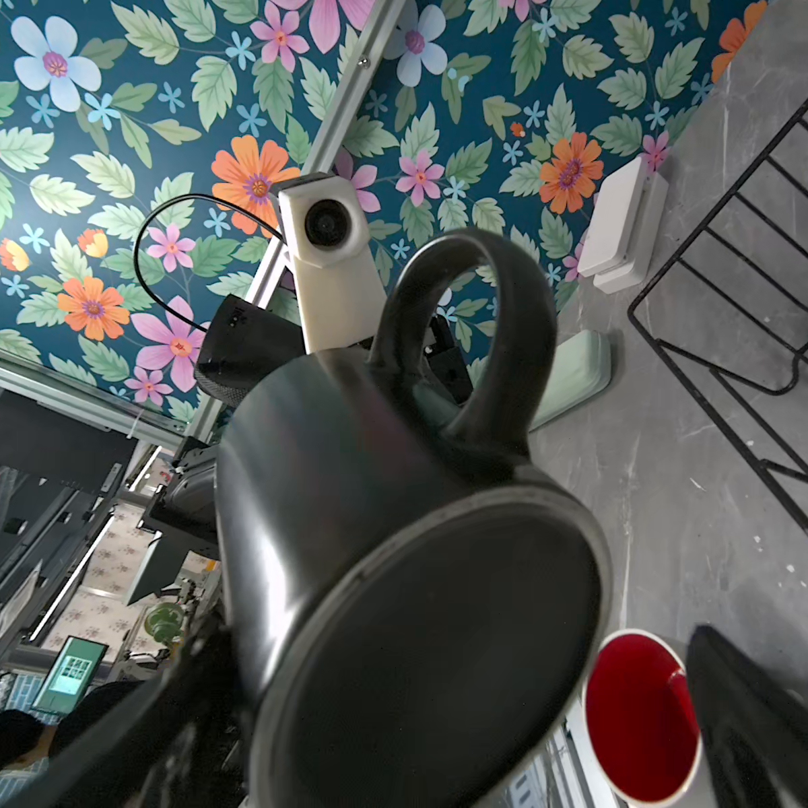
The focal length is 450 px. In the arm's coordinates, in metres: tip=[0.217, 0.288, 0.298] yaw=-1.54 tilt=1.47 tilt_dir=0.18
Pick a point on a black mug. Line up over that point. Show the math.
Black mug: pixel (419, 570)
Where the gripper would land: (451, 648)
Gap right in the image ≈ 0.018 m (measured parallel to the ground, though from here the point appears left of the landing spot)
Gap up in the image ≈ 0.000 m
Image right, in the arm's axes = (cos(yaw), sin(yaw)) = (cos(-1.54), sin(-1.54)) = (0.031, -1.000)
Image up, in the arm's axes = (-sin(yaw), cos(yaw)) = (1.000, 0.031)
Move = gap right × image right + gap up × image up = 0.018 × (0.031, -1.000) + 0.000 × (1.000, 0.031) = (0.001, -0.018) m
New position = tip + move = (0.217, 0.288) + (0.001, -0.018) = (0.218, 0.270) m
Distance to move = √(0.001² + (-0.018)²) = 0.018 m
Lined up before moving (within 0.02 m)? 0.018 < 0.02, so yes
